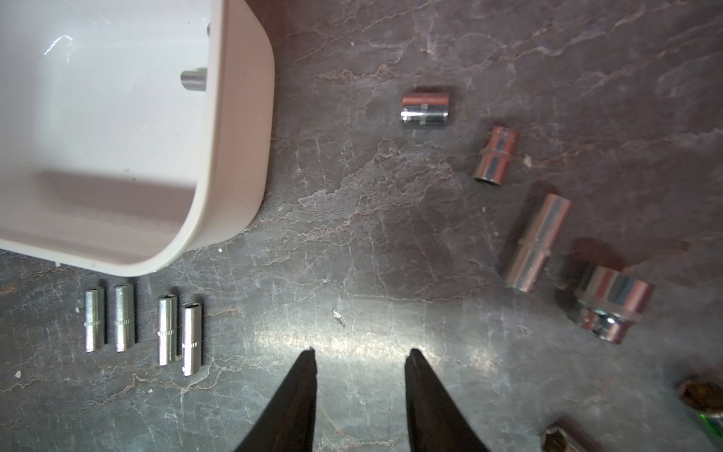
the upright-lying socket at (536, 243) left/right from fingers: 0.09m to the right
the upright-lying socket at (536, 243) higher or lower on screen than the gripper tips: Higher
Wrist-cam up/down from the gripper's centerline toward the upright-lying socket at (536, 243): Up
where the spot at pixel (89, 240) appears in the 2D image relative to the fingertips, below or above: Above
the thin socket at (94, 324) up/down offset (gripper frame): 0.07m down
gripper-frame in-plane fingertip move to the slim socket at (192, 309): 0.12m to the left, 0.05m down
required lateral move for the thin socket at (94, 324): Left
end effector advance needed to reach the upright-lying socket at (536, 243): 0.05m
